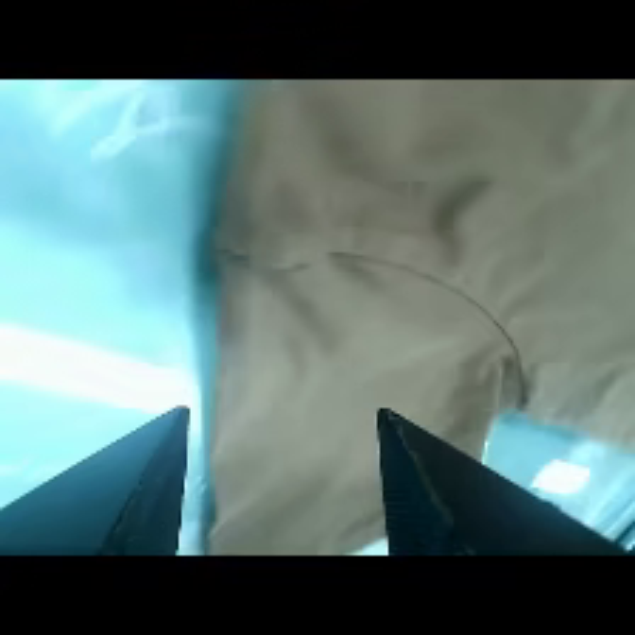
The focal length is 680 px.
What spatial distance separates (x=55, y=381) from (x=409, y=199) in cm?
12.8

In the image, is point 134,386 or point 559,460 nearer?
point 134,386

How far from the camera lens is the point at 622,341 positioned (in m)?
0.419

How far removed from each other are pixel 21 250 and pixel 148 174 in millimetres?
36

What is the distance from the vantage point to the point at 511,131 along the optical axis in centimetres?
24.1

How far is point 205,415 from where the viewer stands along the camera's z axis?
236 mm

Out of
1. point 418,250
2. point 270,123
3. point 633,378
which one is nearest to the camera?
point 270,123

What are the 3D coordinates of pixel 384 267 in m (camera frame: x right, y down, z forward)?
(0.032, -0.022, 0.245)

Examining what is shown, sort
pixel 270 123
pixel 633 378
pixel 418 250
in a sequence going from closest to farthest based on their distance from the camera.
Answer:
pixel 270 123 < pixel 418 250 < pixel 633 378

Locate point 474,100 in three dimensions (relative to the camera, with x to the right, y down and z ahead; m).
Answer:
(0.058, -0.075, 0.222)

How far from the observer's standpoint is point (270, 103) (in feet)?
0.588

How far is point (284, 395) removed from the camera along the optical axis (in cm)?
25.5

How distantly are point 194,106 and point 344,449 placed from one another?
18.0 centimetres

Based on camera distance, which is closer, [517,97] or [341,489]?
[517,97]

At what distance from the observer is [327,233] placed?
0.219 meters

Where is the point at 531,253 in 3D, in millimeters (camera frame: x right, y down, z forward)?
(103, -33, 297)

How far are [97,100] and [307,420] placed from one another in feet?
0.516

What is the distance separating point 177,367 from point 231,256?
0.133ft

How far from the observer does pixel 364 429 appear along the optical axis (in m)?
0.303

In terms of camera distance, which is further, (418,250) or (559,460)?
(559,460)

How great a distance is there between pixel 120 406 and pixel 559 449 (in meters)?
0.349

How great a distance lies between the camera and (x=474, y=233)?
264 millimetres

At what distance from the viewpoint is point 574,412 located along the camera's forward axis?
17.26 inches
